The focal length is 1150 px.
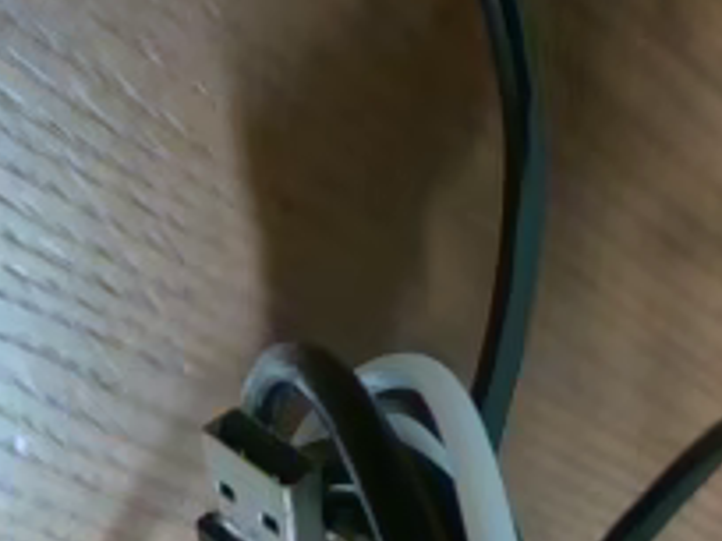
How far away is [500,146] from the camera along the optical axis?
0.15m

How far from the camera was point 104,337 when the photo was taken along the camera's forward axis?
0.488 ft

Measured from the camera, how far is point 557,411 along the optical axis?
0.561 feet

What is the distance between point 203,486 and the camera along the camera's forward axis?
0.536ft

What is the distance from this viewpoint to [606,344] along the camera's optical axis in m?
0.17

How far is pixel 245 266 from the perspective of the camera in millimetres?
149

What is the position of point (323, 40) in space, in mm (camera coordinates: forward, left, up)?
(137, 4, 26)

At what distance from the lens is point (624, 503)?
0.603 feet

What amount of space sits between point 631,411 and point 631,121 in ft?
0.16

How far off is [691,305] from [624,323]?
1.1cm

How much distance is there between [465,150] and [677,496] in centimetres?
7.0

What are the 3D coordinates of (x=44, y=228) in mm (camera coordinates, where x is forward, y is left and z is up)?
(141, 36, 5)

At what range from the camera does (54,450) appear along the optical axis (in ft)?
0.51

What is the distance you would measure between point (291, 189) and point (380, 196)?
0.037ft

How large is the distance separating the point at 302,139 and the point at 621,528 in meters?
0.08

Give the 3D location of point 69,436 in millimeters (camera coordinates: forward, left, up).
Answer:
(155, 37, -22)

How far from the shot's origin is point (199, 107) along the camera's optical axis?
0.14m

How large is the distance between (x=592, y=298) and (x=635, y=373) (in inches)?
0.65
